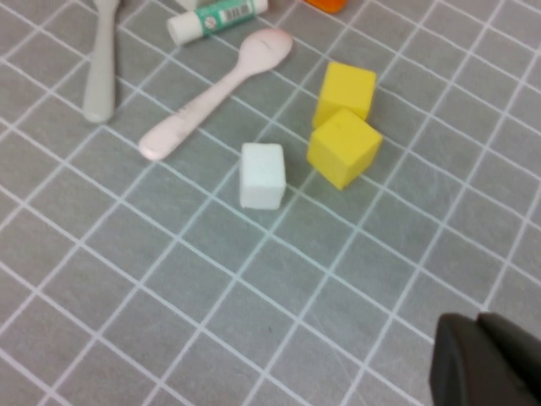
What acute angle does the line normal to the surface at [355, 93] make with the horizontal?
~88 degrees.

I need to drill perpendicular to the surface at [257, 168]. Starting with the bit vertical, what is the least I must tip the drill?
~2 degrees.

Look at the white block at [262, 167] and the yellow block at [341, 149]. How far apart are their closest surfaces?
~2.4 centimeters.

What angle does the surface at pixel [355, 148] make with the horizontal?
~2 degrees.

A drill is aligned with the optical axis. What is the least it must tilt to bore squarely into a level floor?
~26 degrees.

